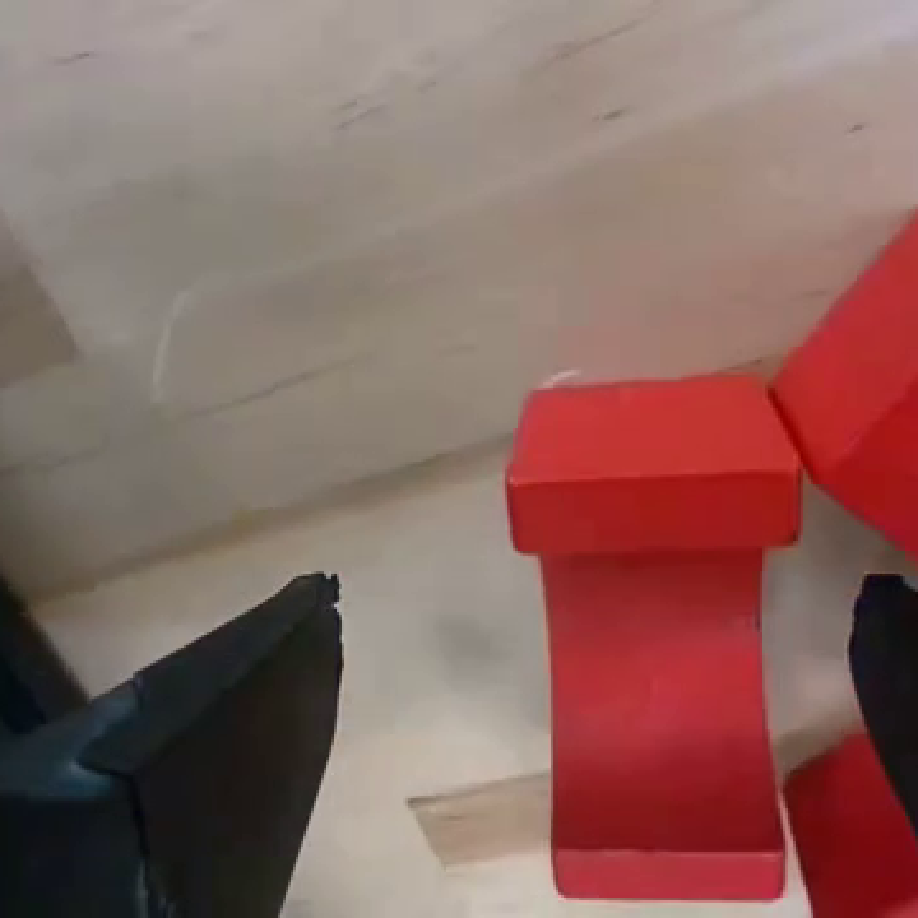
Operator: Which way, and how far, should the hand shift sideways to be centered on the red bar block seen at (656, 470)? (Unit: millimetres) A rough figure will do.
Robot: right by 3 millimeters
